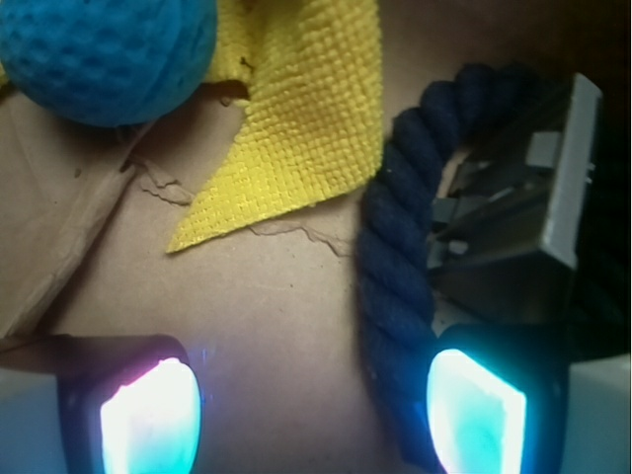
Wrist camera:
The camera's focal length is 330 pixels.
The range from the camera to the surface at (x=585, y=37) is 87 mm.
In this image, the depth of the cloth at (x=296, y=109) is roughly 69 mm.
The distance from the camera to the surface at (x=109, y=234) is 75 mm.
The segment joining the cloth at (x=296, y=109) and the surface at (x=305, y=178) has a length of 16 mm.
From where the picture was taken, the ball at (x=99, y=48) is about 47 mm away.
